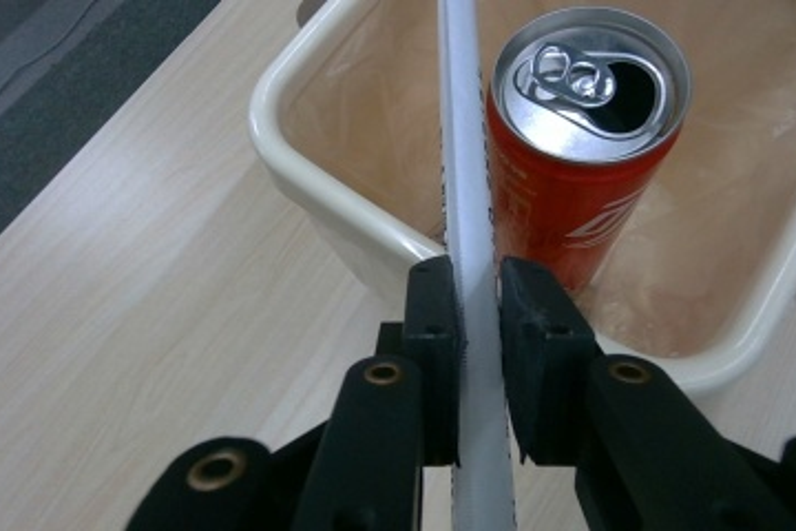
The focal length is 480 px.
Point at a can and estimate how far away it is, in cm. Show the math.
Location: (573, 167)
Edges: (489, 96), (651, 177)
Span in the image = sqrt((651 - 489)^2 + (177 - 96)^2) = 181 px
True span ≈ 5.2 cm
Depth = focal length * true span / span in the image = 480 * 5.2 / 181 = 13.8 cm
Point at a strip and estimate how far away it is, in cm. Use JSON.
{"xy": [465, 209], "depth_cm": 11.8}
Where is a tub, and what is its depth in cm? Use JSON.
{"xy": [304, 189], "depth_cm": 13.3}
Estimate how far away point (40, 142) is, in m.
1.155
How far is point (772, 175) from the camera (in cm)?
16.2
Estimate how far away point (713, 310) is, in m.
0.138
